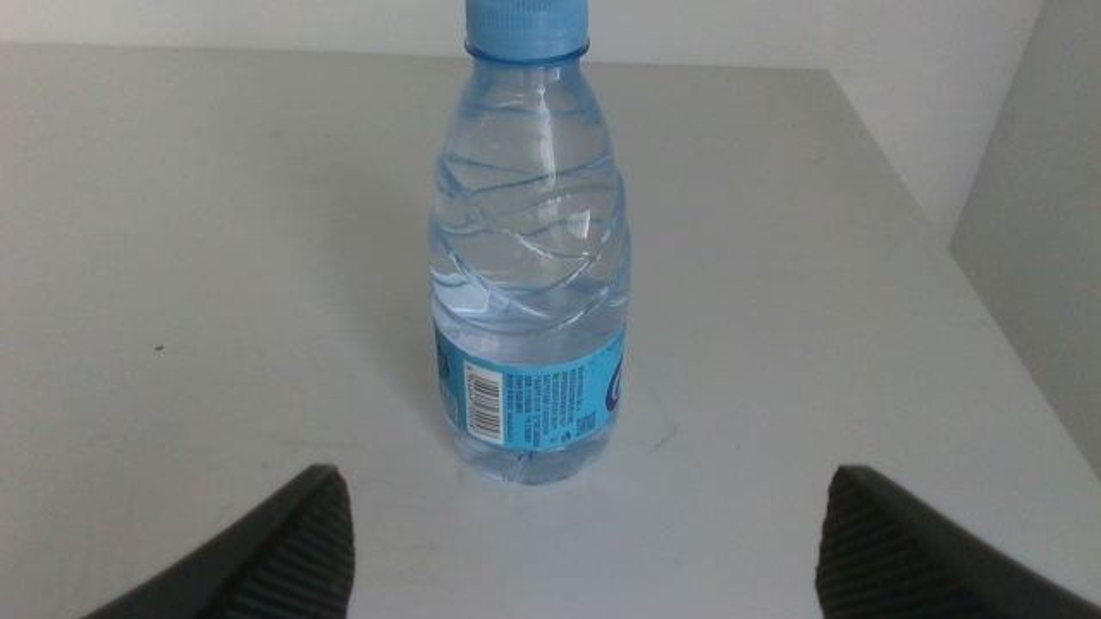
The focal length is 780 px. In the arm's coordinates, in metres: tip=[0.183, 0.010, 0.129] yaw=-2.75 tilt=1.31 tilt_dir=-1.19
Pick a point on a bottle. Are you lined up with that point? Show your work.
Bottle: pixel (528, 238)
Where the gripper would land if lowered straight down: below the picture
Offset right in the picture: about -0.013 m
Offset up in the picture: about 0.112 m
Picture right, in the arm's axes = (cos(yaw), sin(yaw)) = (cos(-2.75), sin(-2.75)) = (-0.924, -0.382)
Picture up, in the arm's axes = (-sin(yaw), cos(yaw)) = (0.382, -0.924)
Move = offset right * picture right + offset up * picture up = -0.013 * (-0.924, -0.382) + 0.112 * (0.382, -0.924) = (0.055, -0.099) m
New position = tip + move = (0.183, 0.010) + (0.055, -0.099) = (0.238, -0.089) m
Length of the move = sqrt(0.055^2 + (-0.099)^2) = 0.113 m
Lined up (within 0.02 m)? 0.113 >= 0.02, so no
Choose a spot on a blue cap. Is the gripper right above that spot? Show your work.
Blue cap: pixel (522, 31)
Where the gripper would land if lowered straight down: below the picture
Offset right in the picture: about -0.015 m
Offset up in the picture: about 0.118 m
Picture right, in the arm's axes = (cos(yaw), sin(yaw)) = (cos(-2.75), sin(-2.75)) = (-0.924, -0.382)
Picture up, in the arm's axes = (-sin(yaw), cos(yaw)) = (0.382, -0.924)
Move = offset right * picture right + offset up * picture up = -0.015 * (-0.924, -0.382) + 0.118 * (0.382, -0.924) = (0.059, -0.103) m
New position = tip + move = (0.183, 0.010) + (0.059, -0.103) = (0.242, -0.093) m
Length of the move = sqrt(0.059^2 + (-0.103)^2) = 0.119 m
Lined up (within 0.02 m)? 0.119 >= 0.02, so no
